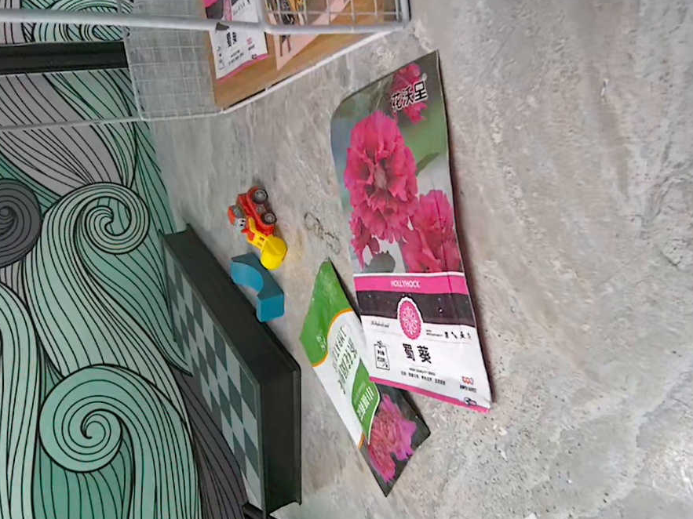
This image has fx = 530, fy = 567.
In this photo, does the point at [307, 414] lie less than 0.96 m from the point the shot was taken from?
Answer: Yep.
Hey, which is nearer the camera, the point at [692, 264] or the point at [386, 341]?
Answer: The point at [692, 264].
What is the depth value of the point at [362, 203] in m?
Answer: Approximately 0.340 m.
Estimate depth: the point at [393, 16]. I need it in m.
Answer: Approximately 0.268 m.
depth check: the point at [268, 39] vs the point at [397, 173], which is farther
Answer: The point at [268, 39].
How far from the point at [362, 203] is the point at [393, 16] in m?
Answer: Approximately 0.108 m.
